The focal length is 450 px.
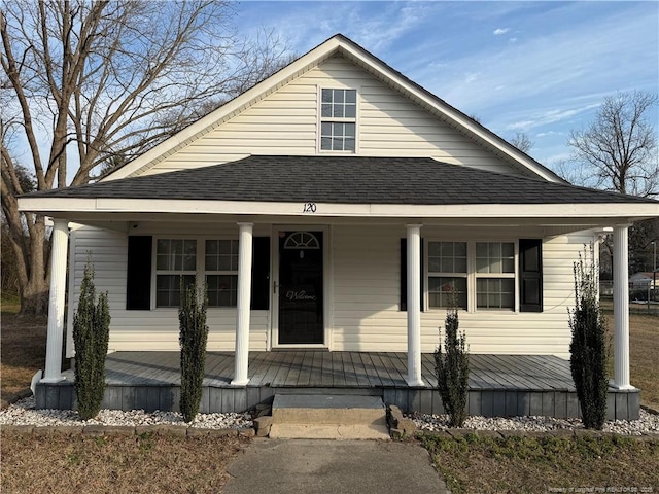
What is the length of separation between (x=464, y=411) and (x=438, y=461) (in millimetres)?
1140

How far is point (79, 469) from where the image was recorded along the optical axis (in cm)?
397

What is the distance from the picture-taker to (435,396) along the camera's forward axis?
5.45 meters

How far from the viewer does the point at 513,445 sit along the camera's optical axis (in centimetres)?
456

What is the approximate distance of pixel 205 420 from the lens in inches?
203

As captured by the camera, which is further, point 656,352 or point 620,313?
point 656,352

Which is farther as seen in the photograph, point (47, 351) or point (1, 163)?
point (1, 163)

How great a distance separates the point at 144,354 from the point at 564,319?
7.15 m

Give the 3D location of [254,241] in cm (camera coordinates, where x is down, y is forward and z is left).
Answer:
(-10, 763, 127)

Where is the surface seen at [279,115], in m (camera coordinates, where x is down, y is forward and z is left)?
(-2.32, 7.92, 0.88)

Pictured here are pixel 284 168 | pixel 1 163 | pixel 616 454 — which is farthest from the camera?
pixel 1 163

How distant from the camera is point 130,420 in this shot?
5156 millimetres

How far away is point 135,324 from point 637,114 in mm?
38509

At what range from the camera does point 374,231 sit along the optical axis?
7789 mm

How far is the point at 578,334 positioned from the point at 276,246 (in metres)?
4.70

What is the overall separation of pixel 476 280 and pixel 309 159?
3579 mm

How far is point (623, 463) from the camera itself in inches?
167

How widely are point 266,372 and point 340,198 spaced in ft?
8.50

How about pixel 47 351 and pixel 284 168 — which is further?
pixel 284 168

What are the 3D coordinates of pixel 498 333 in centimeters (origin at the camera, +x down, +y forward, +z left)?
(150, 774, -292)

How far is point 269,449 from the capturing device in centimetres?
446

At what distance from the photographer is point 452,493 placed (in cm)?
363

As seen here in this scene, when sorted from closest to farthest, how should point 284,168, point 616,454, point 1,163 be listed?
point 616,454 → point 284,168 → point 1,163
